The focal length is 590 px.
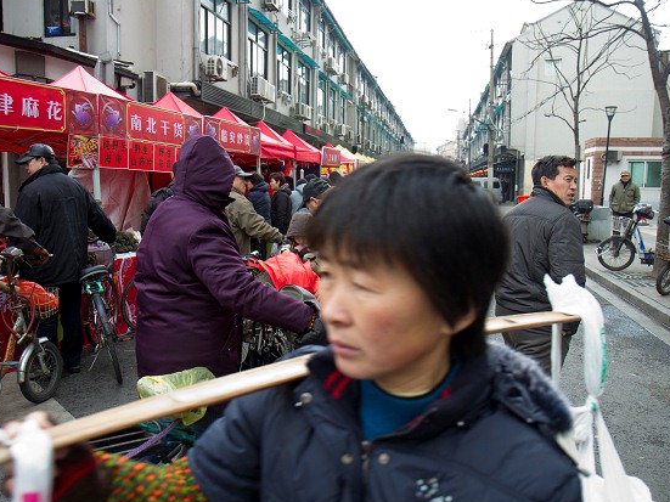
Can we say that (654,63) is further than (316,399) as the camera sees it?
Yes

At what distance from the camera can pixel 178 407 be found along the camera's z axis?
1.00m

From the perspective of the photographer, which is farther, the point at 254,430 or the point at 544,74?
the point at 544,74

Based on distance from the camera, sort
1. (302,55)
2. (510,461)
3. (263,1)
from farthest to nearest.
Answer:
(302,55)
(263,1)
(510,461)

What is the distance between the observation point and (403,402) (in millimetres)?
1069

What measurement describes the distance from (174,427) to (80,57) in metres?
9.99

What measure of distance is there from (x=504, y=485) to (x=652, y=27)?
423 inches

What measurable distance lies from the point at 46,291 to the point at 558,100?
1532 inches

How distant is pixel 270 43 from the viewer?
21718 millimetres

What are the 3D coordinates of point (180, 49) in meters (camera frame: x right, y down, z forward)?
(-3.86, -5.05, 14.51)

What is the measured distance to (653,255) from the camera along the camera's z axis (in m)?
10.4

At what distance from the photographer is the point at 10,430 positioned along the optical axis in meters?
0.88

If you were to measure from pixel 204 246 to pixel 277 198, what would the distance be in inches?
320

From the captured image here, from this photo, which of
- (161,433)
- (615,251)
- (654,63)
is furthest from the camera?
(615,251)

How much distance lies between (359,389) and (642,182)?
29.9 metres

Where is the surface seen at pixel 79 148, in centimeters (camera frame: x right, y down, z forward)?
(-287, -115, 649)

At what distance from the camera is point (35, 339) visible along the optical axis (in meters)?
4.48

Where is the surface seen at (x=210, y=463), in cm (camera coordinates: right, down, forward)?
(-25, 43, 116)

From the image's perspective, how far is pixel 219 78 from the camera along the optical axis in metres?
15.5

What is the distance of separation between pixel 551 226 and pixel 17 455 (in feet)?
11.2

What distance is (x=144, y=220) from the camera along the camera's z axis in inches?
286

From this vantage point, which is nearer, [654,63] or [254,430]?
[254,430]

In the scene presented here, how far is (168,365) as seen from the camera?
2.53m
